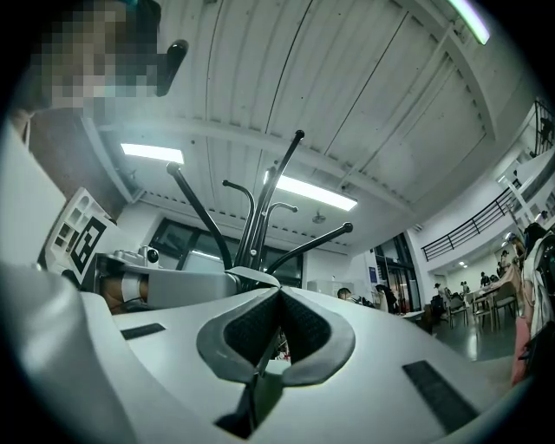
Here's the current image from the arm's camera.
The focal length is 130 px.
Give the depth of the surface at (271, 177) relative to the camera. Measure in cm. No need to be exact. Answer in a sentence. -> From the viewpoint of this photo, the surface at (271, 177) is 38 cm away.
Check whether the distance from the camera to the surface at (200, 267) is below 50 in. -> nope
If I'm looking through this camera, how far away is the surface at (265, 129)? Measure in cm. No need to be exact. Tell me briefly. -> The depth of the surface at (265, 129) is 128 cm.
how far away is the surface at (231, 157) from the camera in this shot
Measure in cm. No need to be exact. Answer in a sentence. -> The camera is separated from the surface at (231, 157) by 161 cm.
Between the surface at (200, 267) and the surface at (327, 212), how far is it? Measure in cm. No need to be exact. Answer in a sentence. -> The direct distance between the surface at (327, 212) and the surface at (200, 267) works out to 286 cm.
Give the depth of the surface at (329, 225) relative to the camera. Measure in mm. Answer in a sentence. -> Measured from the camera, the surface at (329, 225) is 2645 mm away.
